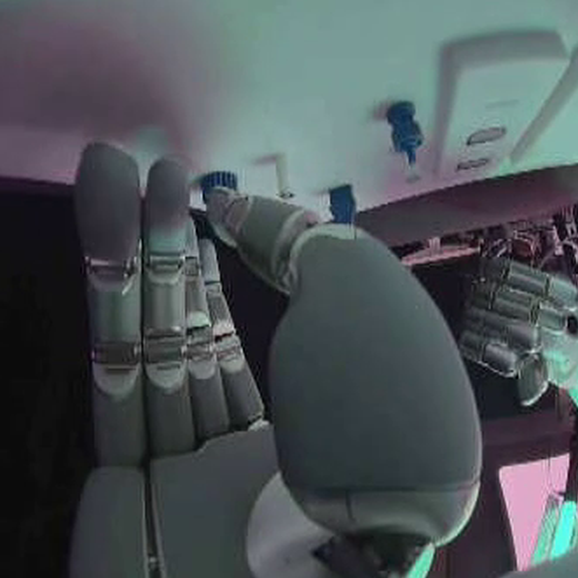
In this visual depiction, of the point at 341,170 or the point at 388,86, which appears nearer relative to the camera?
the point at 388,86

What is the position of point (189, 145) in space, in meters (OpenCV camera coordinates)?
(-0.044, -0.052, 0.092)

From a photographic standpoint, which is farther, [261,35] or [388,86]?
[388,86]

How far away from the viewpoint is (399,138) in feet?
0.290

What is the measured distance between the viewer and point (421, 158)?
0.426ft

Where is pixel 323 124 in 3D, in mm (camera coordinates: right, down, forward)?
(16, -59, 96)

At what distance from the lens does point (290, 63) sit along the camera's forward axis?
0.202 ft

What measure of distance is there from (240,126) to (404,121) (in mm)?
70

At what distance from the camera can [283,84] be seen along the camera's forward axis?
7.0cm

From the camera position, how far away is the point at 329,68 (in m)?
0.065

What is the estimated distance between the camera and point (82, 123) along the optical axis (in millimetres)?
56

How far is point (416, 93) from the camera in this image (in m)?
0.076

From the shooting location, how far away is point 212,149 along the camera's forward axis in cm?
9.9

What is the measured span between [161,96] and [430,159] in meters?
0.152

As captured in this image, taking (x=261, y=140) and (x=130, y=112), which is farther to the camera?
(x=261, y=140)

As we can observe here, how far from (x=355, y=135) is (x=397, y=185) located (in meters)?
0.091

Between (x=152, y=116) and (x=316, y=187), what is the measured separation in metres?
0.119

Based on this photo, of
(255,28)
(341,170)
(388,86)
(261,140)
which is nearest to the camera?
(255,28)

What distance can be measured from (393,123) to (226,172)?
88mm

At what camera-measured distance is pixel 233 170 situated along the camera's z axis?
0.122 m

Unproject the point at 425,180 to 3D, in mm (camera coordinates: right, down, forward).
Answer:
(112, -70, 167)

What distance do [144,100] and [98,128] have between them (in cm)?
2.3

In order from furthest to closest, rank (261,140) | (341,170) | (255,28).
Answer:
(341,170) → (261,140) → (255,28)
